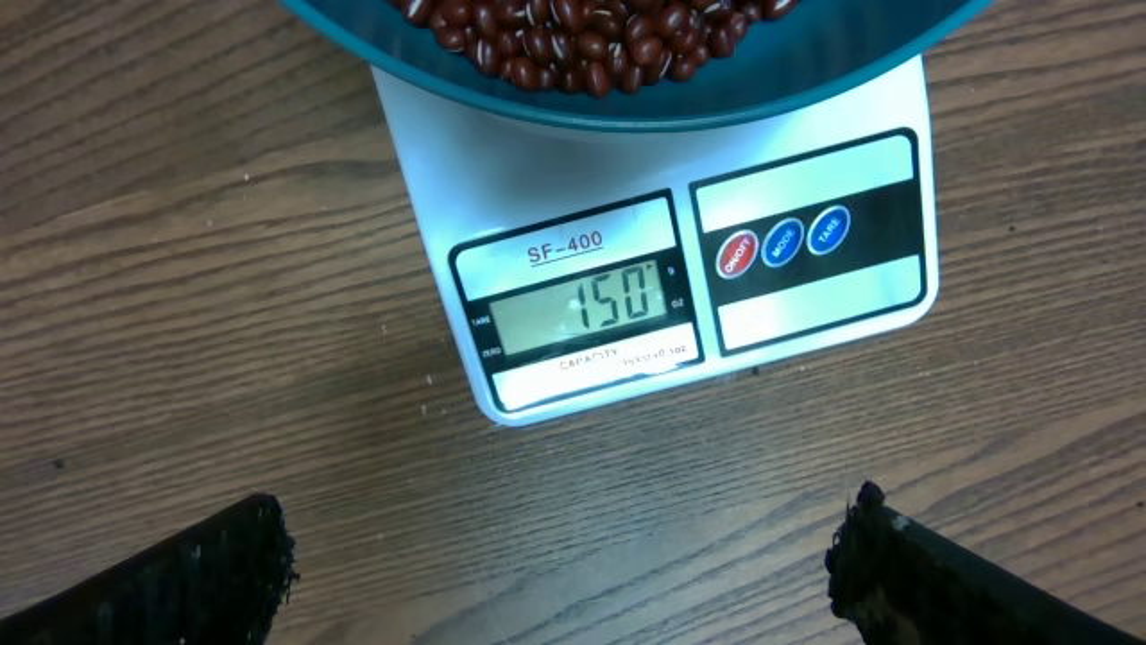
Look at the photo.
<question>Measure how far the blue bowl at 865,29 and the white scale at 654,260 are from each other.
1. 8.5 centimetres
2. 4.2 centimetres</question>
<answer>1</answer>
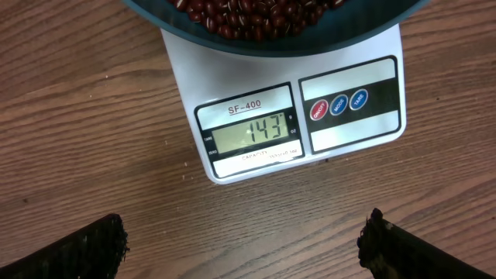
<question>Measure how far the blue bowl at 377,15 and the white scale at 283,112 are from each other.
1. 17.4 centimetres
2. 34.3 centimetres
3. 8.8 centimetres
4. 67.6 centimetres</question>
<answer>3</answer>
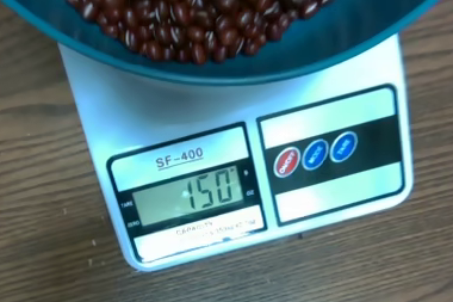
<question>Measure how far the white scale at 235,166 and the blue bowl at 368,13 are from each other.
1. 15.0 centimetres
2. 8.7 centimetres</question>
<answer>2</answer>
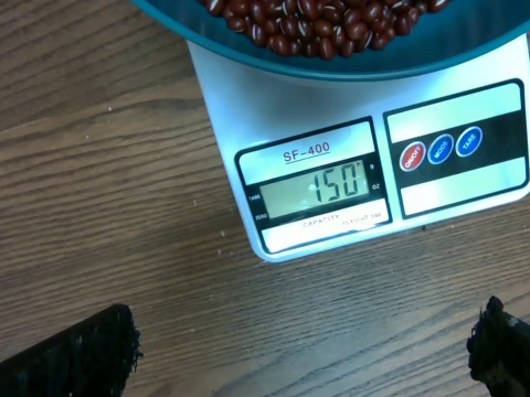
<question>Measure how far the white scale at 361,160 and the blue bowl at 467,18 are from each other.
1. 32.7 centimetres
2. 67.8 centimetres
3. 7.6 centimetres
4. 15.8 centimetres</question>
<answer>3</answer>
